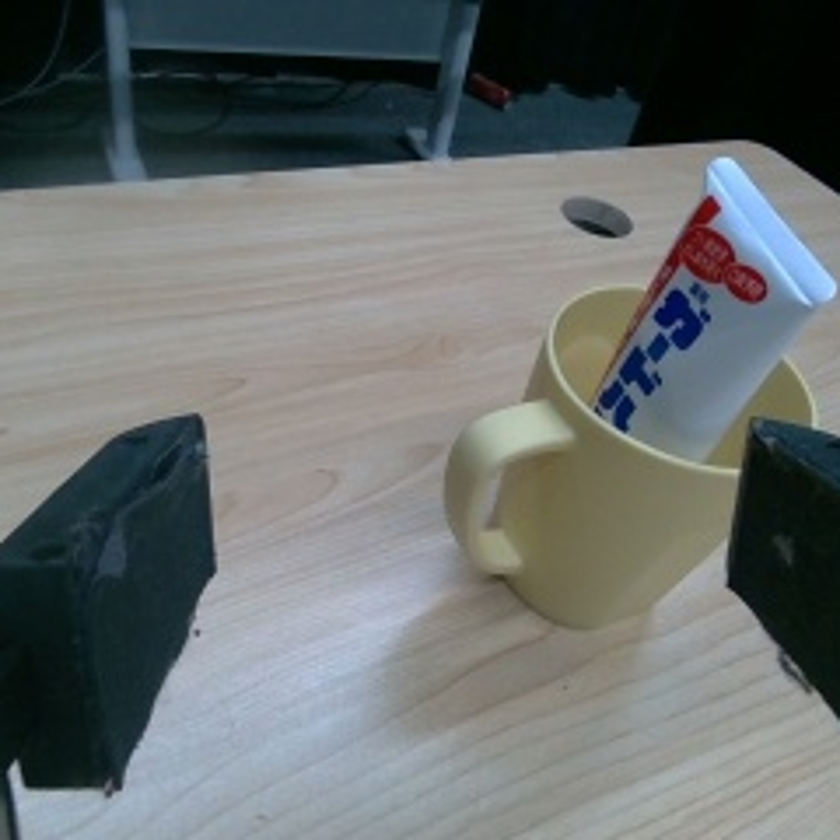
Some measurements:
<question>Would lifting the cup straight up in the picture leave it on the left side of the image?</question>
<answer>No</answer>
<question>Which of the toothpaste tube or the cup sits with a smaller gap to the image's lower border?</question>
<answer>The cup</answer>
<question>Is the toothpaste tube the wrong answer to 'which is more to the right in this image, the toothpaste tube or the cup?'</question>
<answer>No</answer>
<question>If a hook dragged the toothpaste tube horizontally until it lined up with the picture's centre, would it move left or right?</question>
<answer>Left</answer>
